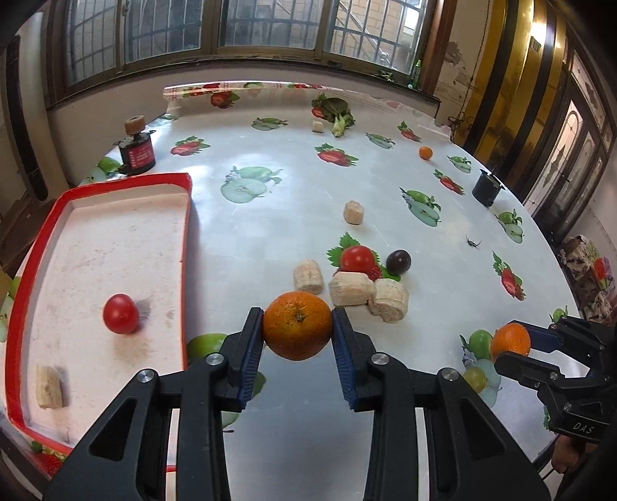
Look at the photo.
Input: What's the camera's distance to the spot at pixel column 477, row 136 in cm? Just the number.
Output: 104.3
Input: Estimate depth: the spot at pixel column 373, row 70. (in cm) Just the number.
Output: 104.6
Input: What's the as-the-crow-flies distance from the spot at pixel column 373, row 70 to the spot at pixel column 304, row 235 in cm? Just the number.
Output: 139.3
